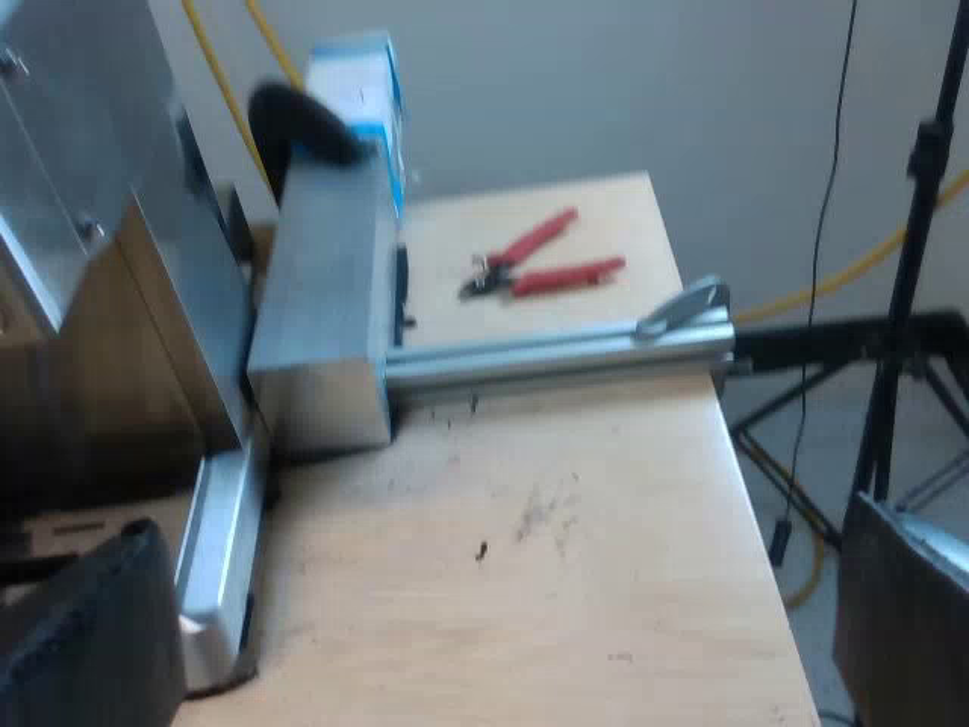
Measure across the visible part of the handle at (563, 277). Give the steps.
Actual size: about 9.1 cm
Opposite edges: (512, 287), (623, 267)
Size in pixels = sqrt((623 - 512)^2 + (287 - 267)^2) = 113 px
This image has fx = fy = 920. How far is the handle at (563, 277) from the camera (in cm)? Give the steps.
Distance from the camera = focal length * actual size / size in pixels = 920 * 9.1 / 113 = 74.1 cm
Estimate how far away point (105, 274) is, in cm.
48.8
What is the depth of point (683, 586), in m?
0.518
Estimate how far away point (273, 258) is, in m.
0.672
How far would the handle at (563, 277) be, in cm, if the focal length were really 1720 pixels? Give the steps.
Distance from the camera = focal length * actual size / size in pixels = 1720 * 9.1 / 113 = 138.5 cm
